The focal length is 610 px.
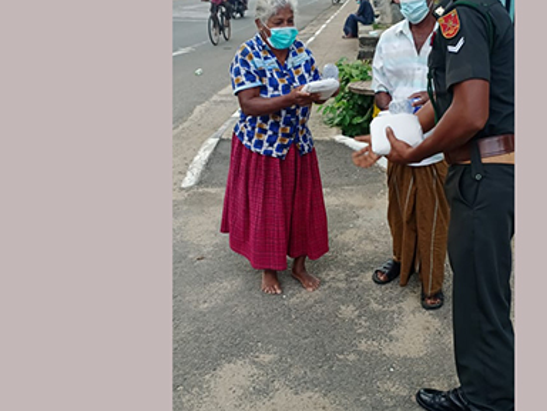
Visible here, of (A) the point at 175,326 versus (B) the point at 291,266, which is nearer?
(A) the point at 175,326

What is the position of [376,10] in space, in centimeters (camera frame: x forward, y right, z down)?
(1483, 253, -480)

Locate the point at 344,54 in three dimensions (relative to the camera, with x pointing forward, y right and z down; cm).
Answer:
(1168, 135, -290)

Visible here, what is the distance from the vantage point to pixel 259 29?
3076 mm

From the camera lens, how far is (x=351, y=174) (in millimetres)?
5335

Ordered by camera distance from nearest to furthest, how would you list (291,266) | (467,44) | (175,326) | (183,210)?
1. (467,44)
2. (175,326)
3. (291,266)
4. (183,210)

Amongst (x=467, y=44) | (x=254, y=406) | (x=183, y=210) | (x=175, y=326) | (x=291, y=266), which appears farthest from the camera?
(x=183, y=210)

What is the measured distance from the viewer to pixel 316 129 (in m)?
6.82

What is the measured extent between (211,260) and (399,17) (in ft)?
30.8

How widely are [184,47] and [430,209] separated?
1170 centimetres

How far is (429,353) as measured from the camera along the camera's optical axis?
2.79 m

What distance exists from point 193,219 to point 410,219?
1865 millimetres

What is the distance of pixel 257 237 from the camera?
3355 millimetres

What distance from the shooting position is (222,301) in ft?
11.1

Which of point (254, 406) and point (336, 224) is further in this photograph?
point (336, 224)

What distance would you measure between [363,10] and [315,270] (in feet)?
33.3

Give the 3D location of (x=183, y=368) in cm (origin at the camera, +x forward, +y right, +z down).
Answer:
(284, -40, 73)

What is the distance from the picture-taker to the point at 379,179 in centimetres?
520

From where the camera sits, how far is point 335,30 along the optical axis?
54.5 feet

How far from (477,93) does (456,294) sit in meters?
0.70

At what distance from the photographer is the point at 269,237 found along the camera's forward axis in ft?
11.0

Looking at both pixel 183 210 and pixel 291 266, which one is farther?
pixel 183 210

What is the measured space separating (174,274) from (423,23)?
79.7 inches
